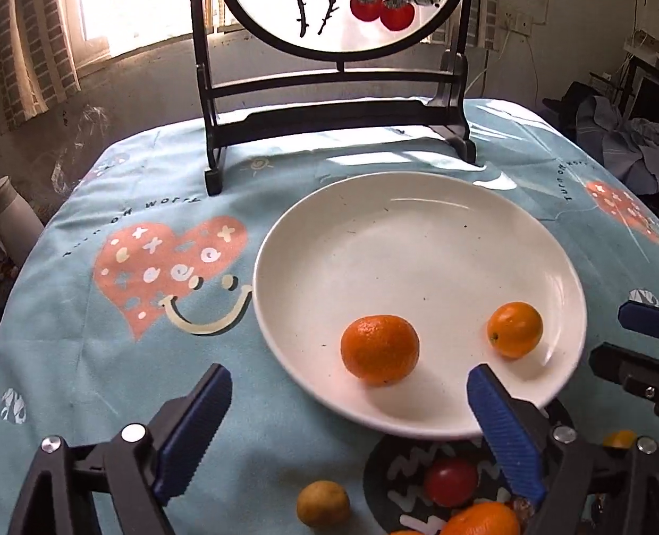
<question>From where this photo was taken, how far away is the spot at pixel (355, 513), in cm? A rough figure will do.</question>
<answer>14 cm.</answer>
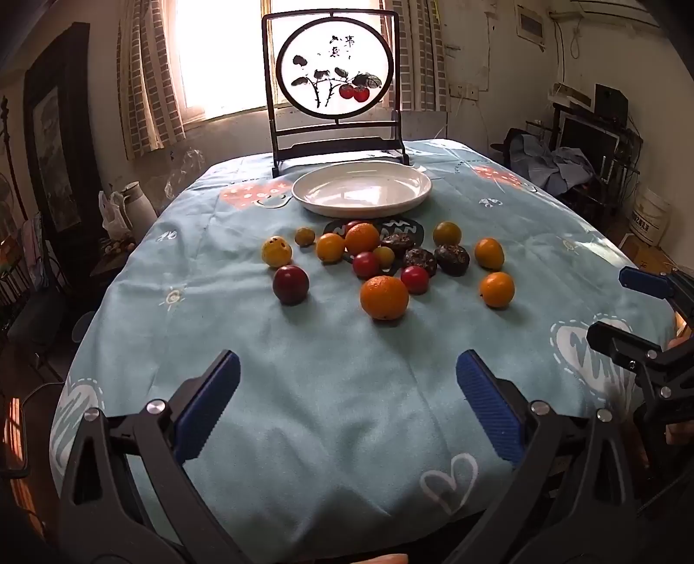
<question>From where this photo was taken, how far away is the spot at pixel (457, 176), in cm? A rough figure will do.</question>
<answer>54 cm.</answer>
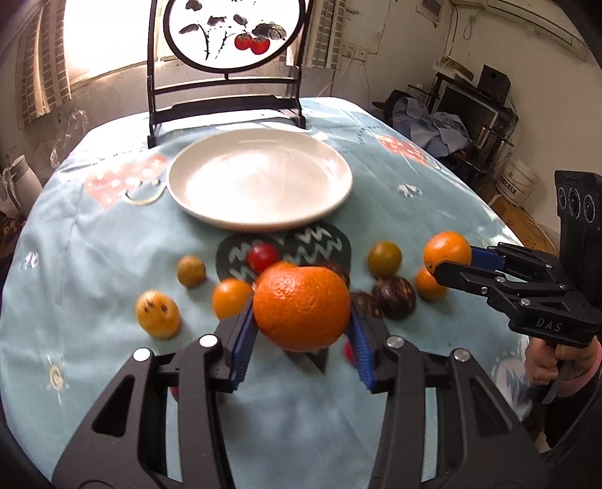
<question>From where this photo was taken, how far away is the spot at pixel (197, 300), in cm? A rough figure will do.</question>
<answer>19 cm.</answer>
